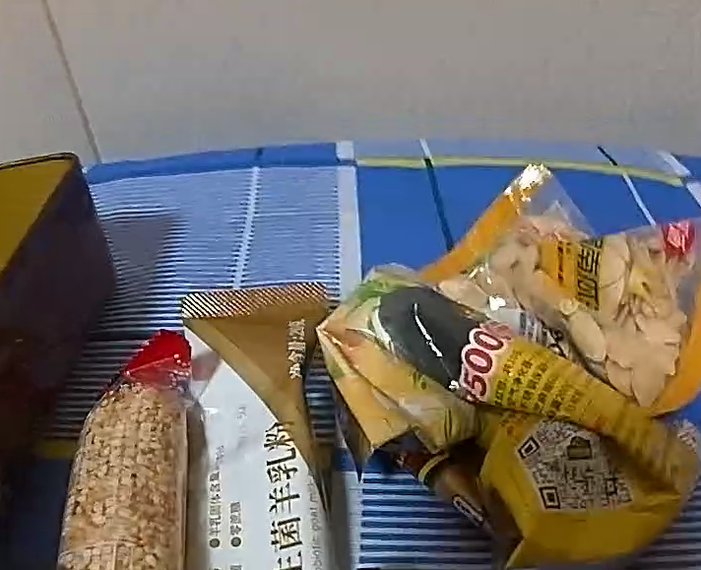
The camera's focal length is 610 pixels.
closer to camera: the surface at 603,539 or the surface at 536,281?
the surface at 603,539

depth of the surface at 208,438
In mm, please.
134 millimetres

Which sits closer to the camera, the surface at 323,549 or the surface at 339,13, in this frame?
the surface at 323,549

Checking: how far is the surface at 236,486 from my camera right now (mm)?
125 millimetres

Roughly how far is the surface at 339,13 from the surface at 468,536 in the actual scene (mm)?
250 millimetres

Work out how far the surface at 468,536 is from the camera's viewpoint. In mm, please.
132 millimetres

